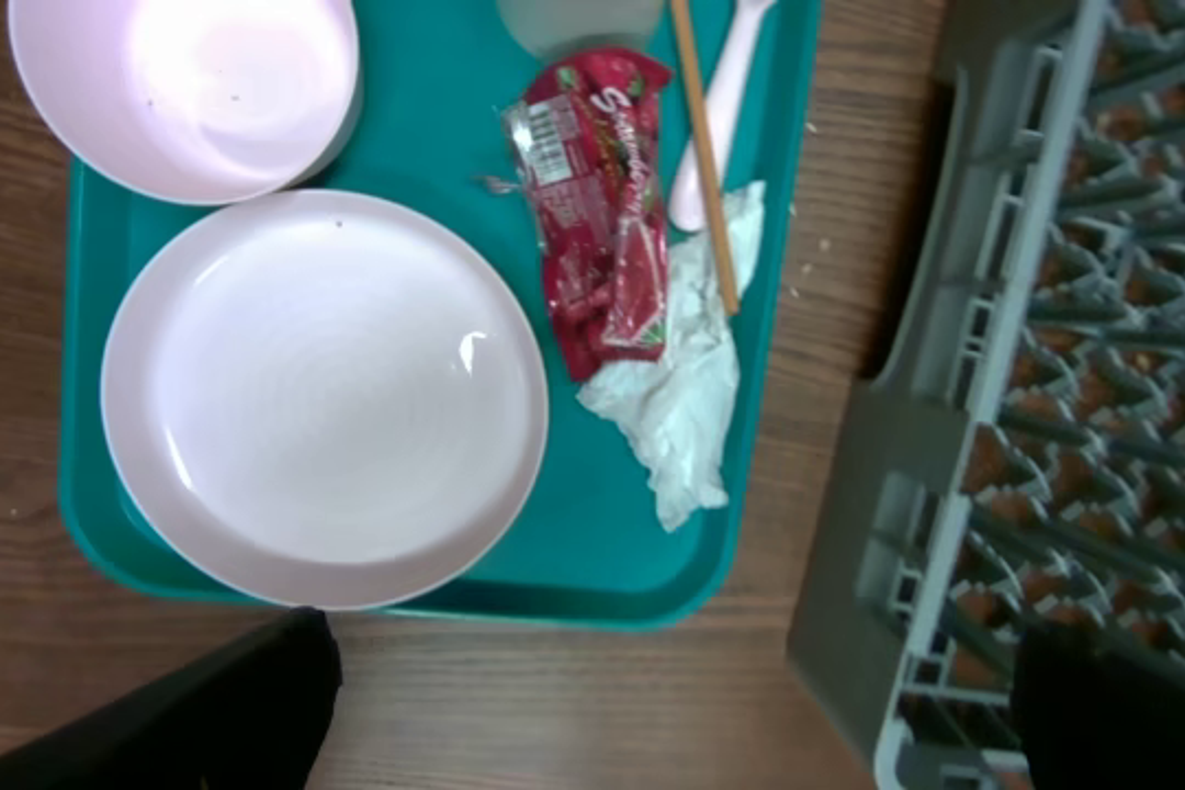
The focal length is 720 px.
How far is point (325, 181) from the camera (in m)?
0.32
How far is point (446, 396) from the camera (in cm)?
33.3
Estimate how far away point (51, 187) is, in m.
0.30
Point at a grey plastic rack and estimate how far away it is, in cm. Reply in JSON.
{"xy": [1107, 464], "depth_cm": 37.2}
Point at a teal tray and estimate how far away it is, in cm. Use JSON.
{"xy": [584, 567], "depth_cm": 35.8}
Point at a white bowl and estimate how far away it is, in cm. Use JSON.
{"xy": [328, 396], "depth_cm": 32.7}
